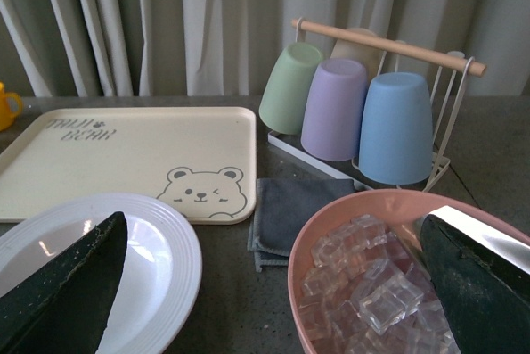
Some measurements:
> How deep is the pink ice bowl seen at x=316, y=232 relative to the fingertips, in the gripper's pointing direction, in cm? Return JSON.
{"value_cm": 14.0}
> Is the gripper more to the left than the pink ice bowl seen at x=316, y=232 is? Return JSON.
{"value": true}
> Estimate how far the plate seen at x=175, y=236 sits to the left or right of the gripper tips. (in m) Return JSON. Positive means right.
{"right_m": -0.078}
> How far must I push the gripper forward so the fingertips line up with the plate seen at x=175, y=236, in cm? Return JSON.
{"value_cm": 18.4}
